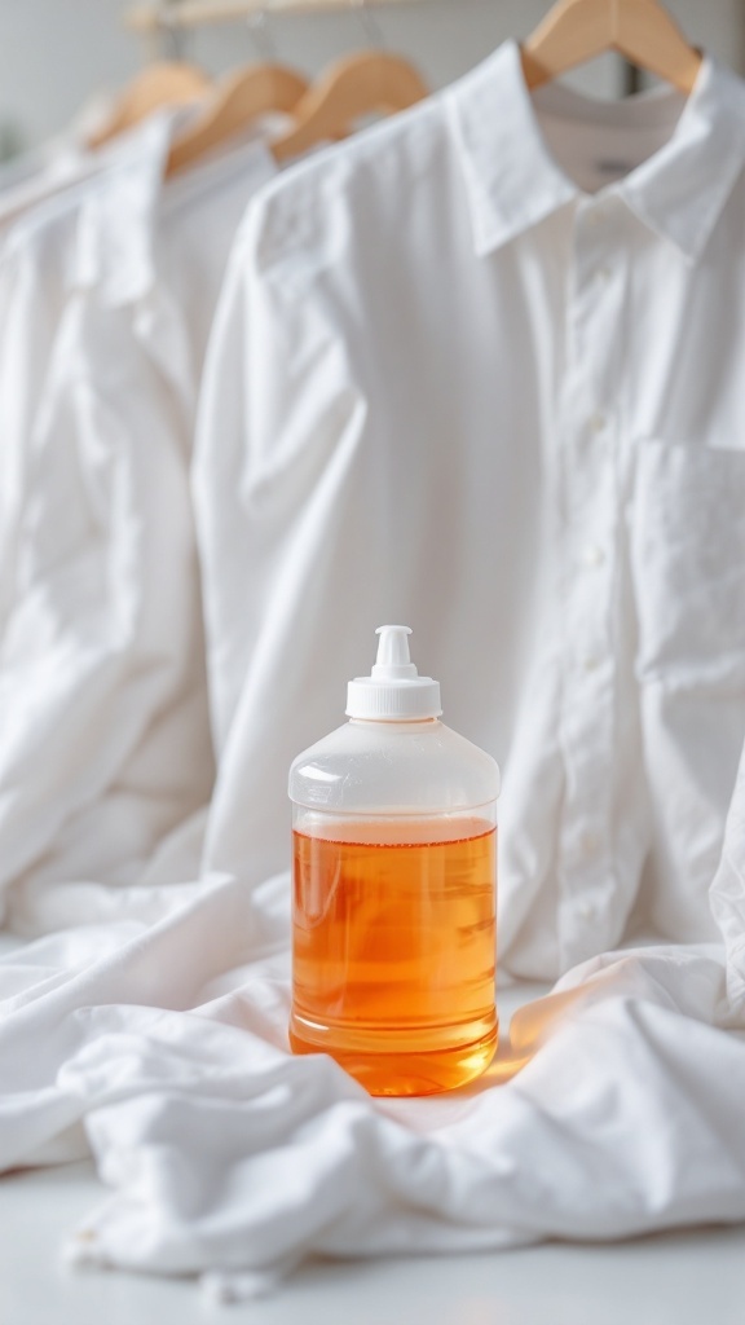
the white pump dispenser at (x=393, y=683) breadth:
0.042 m
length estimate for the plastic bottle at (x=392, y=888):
0.222 m
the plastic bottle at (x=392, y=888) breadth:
0.094 m
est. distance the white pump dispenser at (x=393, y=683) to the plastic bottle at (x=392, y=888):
0.096 m
